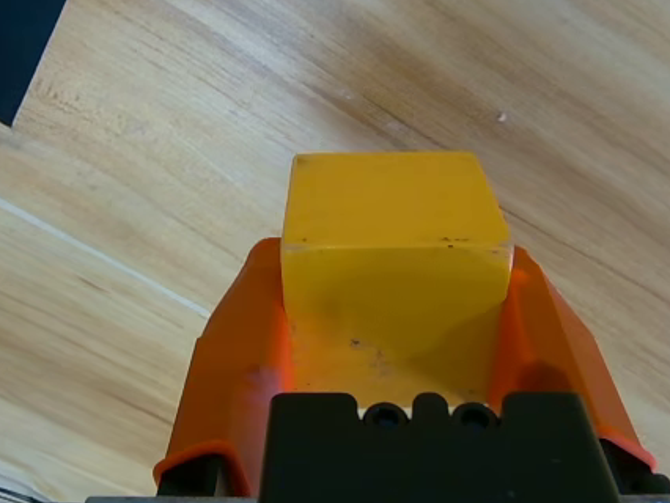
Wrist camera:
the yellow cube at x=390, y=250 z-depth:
11 centimetres
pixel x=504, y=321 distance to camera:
12 centimetres
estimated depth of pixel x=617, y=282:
22 centimetres
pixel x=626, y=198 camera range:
21 centimetres
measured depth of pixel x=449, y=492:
7 centimetres
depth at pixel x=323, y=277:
11 centimetres
